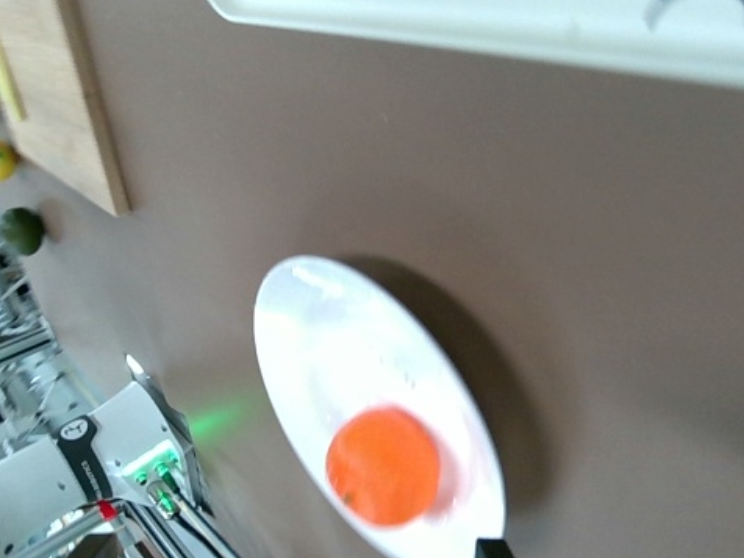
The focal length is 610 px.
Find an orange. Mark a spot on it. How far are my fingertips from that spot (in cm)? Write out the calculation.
Where the fingertips would meet: at (301, 551), depth ≈ 16.4 cm
Orange: at (385, 468), depth ≈ 35.5 cm
Forward = object depth − fingertip depth = 35.5 − 16.4 = 19.1 cm
Right of the fingertips ≈ 3.6 cm
Down from the fingertips ≈ 2.1 cm
Distance = √(forward² + right² + down²) = √(19.1² + 3.6² + 2.1²) = 19.5 cm
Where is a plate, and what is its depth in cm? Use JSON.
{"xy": [343, 350], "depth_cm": 40.6}
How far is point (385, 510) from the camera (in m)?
0.357
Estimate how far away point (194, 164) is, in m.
0.480
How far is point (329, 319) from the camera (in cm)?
39.4
